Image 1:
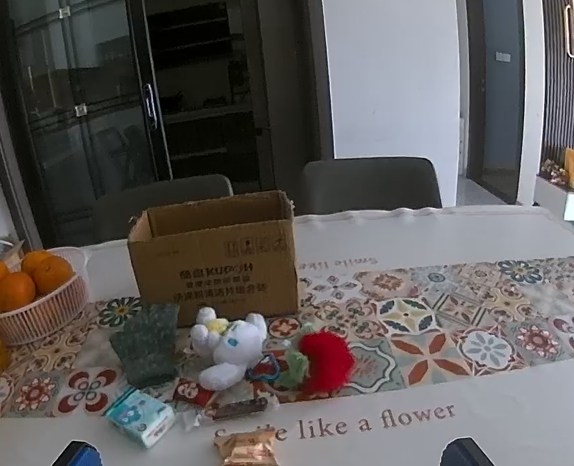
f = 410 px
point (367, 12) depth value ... 152.2 cm
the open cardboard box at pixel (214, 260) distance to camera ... 55.2 cm
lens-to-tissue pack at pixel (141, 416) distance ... 39.4 cm
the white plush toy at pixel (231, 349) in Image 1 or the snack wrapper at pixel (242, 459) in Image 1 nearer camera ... the snack wrapper
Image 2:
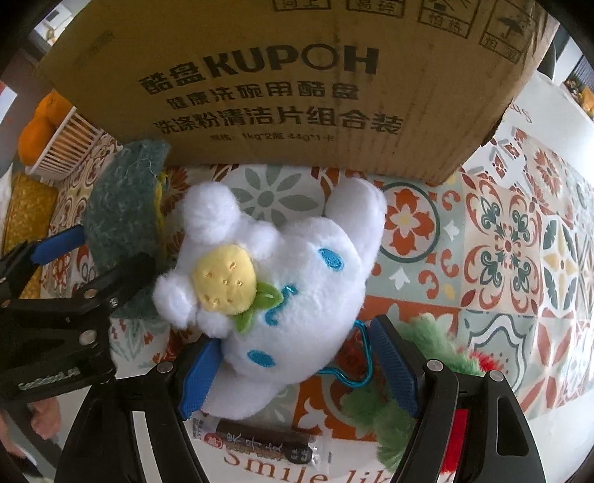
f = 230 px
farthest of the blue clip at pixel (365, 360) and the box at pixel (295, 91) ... the blue clip
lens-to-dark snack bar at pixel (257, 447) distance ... 10.1 cm
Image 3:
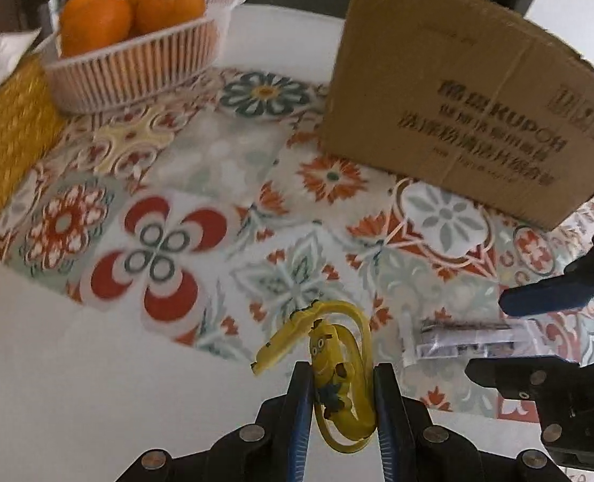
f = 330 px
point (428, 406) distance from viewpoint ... 15.4 cm
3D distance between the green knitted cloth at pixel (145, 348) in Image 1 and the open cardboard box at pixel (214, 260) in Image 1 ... 15.0 cm
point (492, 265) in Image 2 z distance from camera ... 12.0 cm
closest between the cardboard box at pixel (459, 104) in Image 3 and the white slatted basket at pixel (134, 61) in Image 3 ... the cardboard box
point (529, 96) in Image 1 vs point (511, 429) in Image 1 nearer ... point (511, 429) in Image 1
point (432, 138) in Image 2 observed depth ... 9.0 cm
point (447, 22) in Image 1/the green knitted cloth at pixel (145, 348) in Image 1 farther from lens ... point (447, 22) in Image 1
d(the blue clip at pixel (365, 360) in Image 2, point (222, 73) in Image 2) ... 16.2 cm
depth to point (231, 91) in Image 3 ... 30.6 cm
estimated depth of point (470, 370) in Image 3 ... 13.5 cm
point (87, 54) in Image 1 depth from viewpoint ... 158.7 cm
